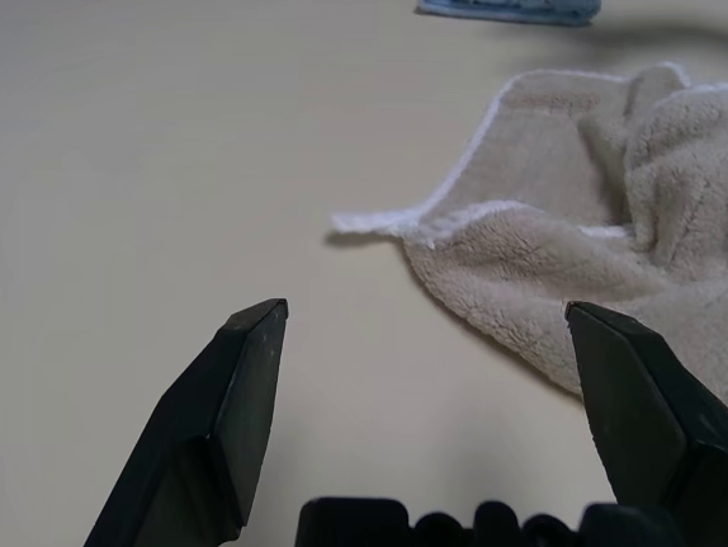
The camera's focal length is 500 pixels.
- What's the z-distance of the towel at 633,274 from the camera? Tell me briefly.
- The camera is separated from the towel at 633,274 by 8.7 inches.
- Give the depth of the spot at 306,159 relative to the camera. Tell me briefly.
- The range from the camera to the spot at 306,159 is 13.3 inches.
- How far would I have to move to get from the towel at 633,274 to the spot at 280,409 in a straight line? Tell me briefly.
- The distance of the towel at 633,274 from the spot at 280,409 is about 6.6 inches.
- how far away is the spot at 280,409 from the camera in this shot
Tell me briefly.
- The z-distance from the camera to the spot at 280,409 is 8.5 inches.
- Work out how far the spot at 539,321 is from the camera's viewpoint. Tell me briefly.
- From the lens, the spot at 539,321 is about 8.8 inches away.
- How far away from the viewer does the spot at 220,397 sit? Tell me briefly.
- The distance between the lens and the spot at 220,397 is 3.2 inches.
